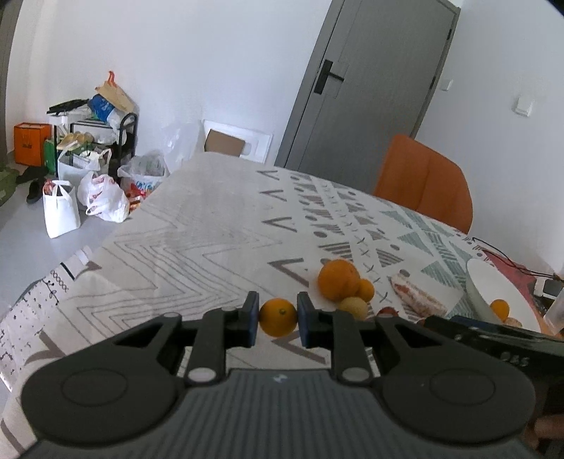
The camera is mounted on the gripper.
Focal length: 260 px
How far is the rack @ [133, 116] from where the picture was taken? 139.5 cm.
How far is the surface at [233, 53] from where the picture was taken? 130.6 cm.
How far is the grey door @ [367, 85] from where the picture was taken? 143.4 cm.
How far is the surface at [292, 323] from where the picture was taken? 12.9 cm.
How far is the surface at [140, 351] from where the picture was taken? 6.4 cm.
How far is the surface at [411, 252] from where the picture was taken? 38.7 cm.
